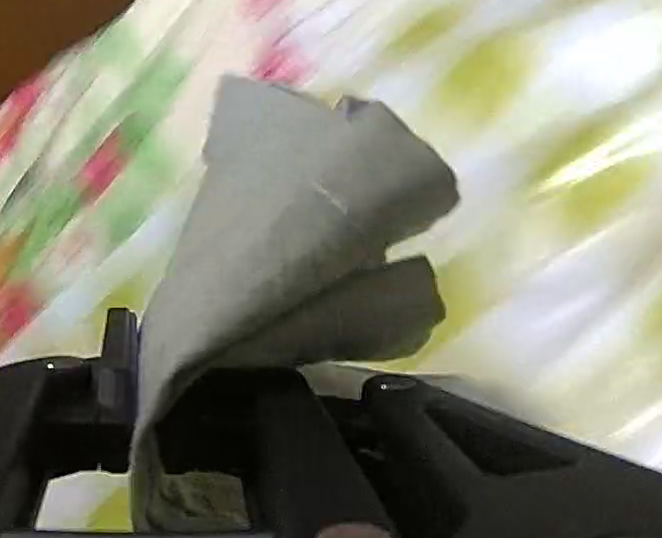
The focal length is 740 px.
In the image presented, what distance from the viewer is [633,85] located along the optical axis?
0.370 meters

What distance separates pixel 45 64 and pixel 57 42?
8.3 cm

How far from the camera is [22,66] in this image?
2.120 meters

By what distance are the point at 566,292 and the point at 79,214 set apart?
0.547 m

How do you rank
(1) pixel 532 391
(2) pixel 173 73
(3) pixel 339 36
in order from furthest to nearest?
(2) pixel 173 73
(3) pixel 339 36
(1) pixel 532 391

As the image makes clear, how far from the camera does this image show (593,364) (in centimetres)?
31.1

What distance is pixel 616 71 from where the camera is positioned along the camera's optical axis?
1.252 ft

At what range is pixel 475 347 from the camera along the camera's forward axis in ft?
1.166

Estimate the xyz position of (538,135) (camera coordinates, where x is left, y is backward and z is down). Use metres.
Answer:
(-0.117, -0.401, -0.069)

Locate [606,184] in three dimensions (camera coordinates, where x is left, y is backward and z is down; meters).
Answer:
(-0.140, -0.357, -0.037)

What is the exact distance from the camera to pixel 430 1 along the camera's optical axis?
0.564m

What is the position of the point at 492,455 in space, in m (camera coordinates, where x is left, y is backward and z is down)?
(-0.019, -0.083, 0.021)

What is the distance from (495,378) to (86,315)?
0.399 meters

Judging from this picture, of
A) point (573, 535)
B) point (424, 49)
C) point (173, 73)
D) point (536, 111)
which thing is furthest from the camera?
point (173, 73)

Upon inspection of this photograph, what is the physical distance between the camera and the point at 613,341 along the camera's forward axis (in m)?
0.311

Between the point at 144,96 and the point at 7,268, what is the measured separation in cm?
26.2

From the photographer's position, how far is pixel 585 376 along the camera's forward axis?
12.23 inches

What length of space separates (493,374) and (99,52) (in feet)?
2.802

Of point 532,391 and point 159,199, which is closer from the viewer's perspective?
point 532,391

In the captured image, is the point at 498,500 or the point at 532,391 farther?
the point at 532,391

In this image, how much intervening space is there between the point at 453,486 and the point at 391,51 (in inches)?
20.22

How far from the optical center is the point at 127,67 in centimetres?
94.6
